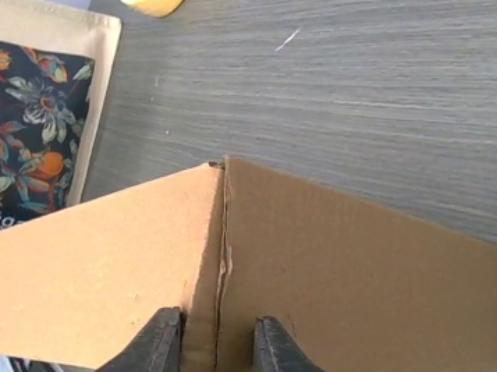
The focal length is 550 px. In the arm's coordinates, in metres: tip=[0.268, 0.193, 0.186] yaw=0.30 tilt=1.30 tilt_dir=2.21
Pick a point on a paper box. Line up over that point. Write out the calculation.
Paper box: at (384, 293)
Spot straight below the gripper: (480, 357)
Error right in the image ≈ 0.010 m (as if seen from straight overhead; perspective puts the point's pixel left of the landing spot)
Error up in the image ≈ 0.016 m
Image right, in the arm's axes = (cos(yaw), sin(yaw)) = (cos(0.30), sin(0.30)) = (0.955, 0.296)
Image up, in the arm's axes = (-sin(yaw), cos(yaw)) = (-0.296, 0.955)
Move = error right · image right + error up · image up = 0.010 · (0.955, 0.296) + 0.016 · (-0.296, 0.955) = (0.005, 0.018) m
New position = tip + move = (0.268, 0.193) + (0.005, 0.018) = (0.273, 0.211) m
Distance to move = √(0.005² + 0.018²) = 0.019 m
Lined up to begin with (within 0.02 m)? 0.019 < 0.02, so yes
